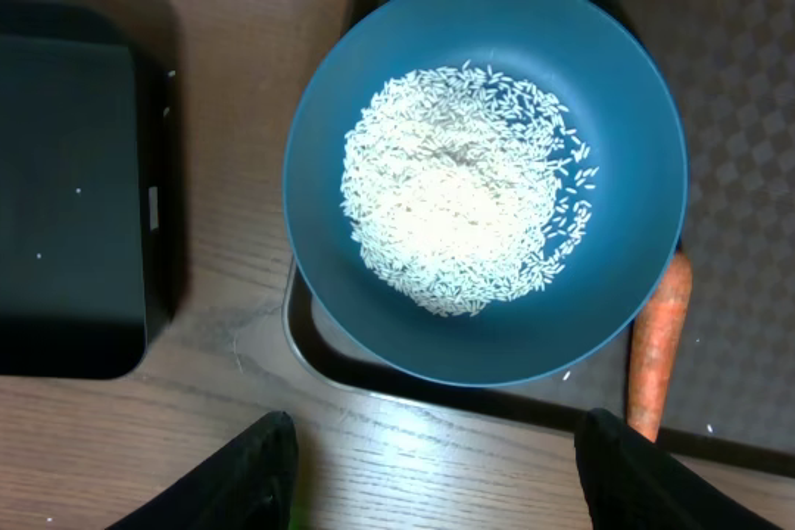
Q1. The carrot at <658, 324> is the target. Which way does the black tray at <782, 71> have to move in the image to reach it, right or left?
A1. left

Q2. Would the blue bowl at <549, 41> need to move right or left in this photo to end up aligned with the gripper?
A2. left

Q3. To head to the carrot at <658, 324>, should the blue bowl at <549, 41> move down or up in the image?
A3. down

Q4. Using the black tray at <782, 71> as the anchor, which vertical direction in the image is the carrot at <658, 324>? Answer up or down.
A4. down

